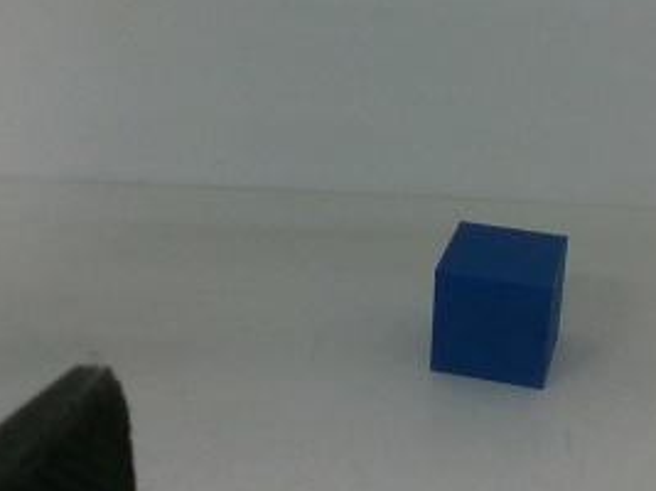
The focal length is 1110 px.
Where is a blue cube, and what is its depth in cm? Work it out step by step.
Location: (502, 263)
Edges: (485, 378), (506, 230)
Size in pixels = sqrt((506 - 485)^2 + (378 - 230)^2) = 149 px
Actual size ≈ 6.6 cm
Depth = focal length * actual size / size in pixels = 1110 * 6.6 / 149 = 49.2 cm
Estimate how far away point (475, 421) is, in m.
0.45
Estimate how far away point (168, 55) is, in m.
0.64
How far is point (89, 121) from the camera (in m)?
0.66
